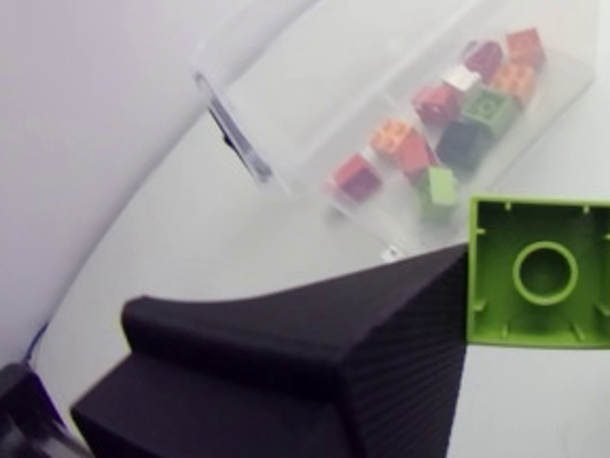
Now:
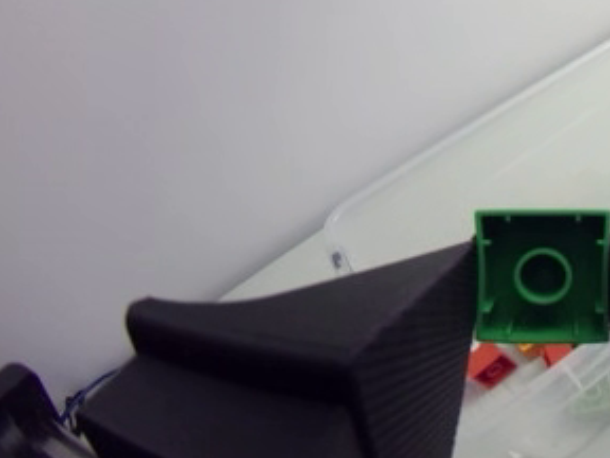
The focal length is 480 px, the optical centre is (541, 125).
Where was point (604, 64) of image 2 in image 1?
out of view
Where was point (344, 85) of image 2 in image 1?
out of view
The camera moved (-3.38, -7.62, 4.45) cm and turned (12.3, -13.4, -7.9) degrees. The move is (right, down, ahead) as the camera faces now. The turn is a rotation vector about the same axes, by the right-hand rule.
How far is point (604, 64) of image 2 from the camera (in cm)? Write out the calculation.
Match in image 1: out of view, so can't triangulate
Estimated depth ≈ 37.1 cm
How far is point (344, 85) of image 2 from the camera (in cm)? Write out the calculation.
Match in image 1: out of view, so can't triangulate
Estimated depth ≈ 52.8 cm
